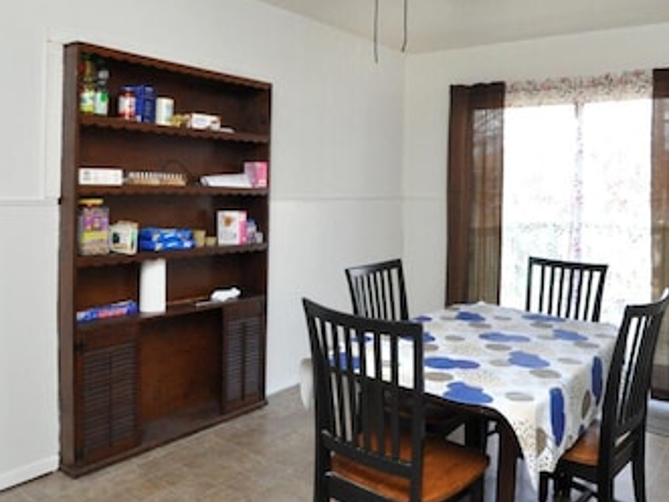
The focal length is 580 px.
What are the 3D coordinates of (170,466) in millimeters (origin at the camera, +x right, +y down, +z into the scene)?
(-782, 1026, 2964)

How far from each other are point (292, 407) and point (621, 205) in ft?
8.38

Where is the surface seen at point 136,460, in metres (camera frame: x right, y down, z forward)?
(-0.96, 1.01, 3.01)

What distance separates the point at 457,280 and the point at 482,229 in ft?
1.49

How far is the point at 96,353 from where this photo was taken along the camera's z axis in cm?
283

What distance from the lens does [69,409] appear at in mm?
2845

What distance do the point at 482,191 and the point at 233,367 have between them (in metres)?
2.28

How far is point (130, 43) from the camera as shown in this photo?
296cm

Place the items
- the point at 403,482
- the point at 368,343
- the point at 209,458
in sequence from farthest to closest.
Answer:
the point at 209,458 → the point at 368,343 → the point at 403,482

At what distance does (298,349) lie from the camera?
409 cm

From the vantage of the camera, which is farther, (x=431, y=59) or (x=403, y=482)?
(x=431, y=59)

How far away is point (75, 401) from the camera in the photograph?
280cm

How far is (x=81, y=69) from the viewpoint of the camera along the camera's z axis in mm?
2748

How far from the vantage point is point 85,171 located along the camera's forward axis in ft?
9.05

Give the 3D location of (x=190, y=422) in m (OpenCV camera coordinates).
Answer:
(-0.78, 0.93, 3.36)

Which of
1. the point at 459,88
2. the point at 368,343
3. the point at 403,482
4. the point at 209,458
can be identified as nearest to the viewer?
the point at 403,482

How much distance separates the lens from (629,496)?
2.64 m

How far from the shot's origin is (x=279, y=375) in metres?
3.98

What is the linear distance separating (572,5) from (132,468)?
352 cm

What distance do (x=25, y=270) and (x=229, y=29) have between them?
1749mm

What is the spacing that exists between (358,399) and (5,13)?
2.24 meters

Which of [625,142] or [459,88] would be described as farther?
[459,88]

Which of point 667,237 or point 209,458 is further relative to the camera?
point 667,237
